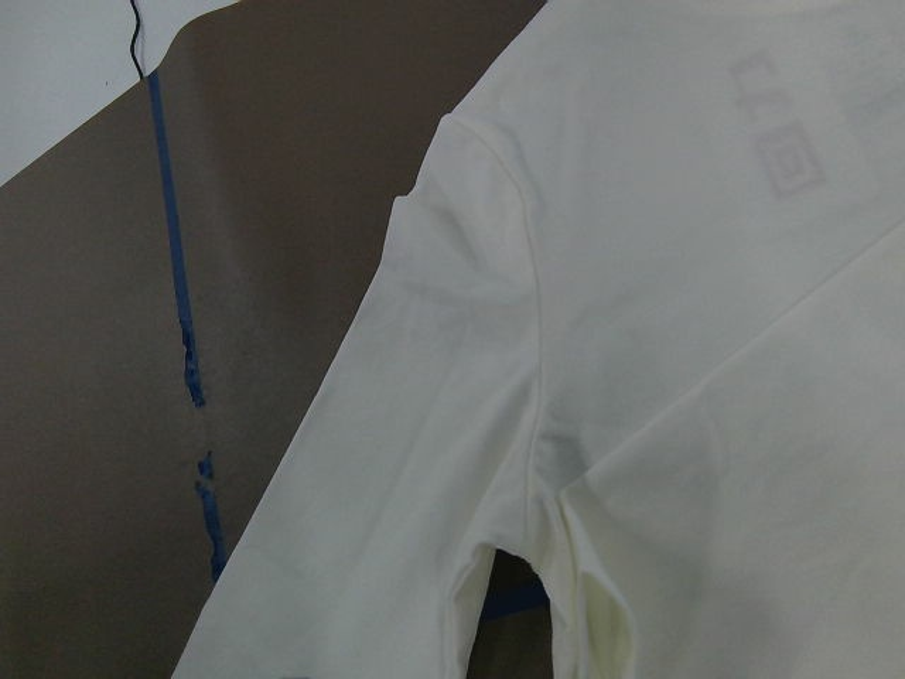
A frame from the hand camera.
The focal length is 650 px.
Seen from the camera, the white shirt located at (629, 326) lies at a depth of 10.8in.
